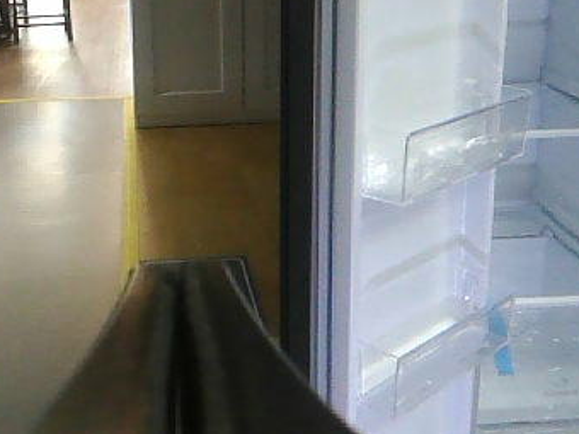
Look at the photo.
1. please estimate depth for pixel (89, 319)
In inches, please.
81.0
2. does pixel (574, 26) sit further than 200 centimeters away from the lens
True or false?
false
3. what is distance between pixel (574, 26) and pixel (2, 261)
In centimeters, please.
160.3
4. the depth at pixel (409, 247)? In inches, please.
43.5
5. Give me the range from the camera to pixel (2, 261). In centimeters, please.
235.4
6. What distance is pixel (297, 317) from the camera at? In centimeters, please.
103.1
